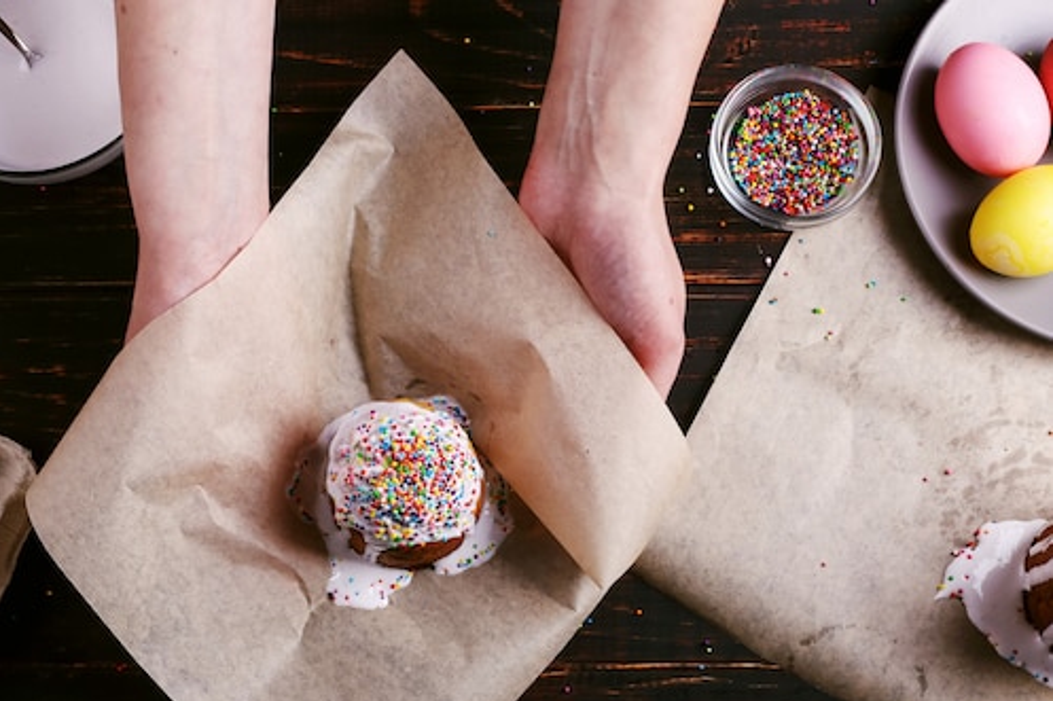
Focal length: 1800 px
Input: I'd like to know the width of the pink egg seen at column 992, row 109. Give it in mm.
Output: 43mm
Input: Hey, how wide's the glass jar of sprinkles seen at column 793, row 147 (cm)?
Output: 6.8cm
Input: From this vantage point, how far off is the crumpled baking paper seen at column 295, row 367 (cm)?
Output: 69.5cm
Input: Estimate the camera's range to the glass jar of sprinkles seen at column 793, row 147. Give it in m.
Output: 0.754m
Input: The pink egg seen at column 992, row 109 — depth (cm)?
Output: 71.6cm
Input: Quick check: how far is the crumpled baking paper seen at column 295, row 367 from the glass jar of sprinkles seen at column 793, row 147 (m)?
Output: 0.233m
